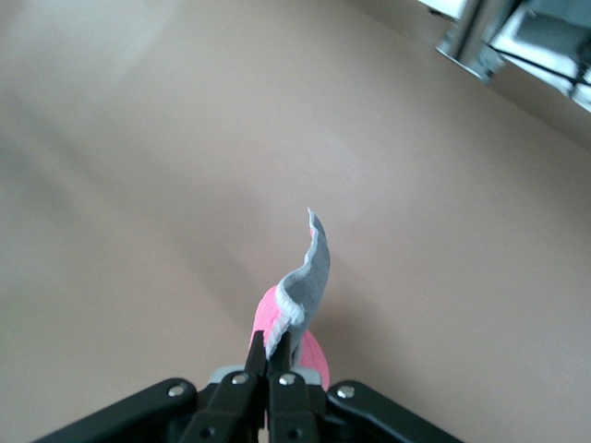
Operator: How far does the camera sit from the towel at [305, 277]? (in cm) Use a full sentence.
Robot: Relative to the camera, the towel at [305, 277] sits at a depth of 19.0 cm.
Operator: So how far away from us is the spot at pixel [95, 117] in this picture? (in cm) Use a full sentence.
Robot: Looking through the camera, the spot at pixel [95, 117] is about 61.6 cm away.
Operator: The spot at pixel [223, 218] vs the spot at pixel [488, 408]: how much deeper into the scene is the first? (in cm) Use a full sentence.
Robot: The depth gap between the spot at pixel [488, 408] and the farther spot at pixel [223, 218] is 10.1 cm.
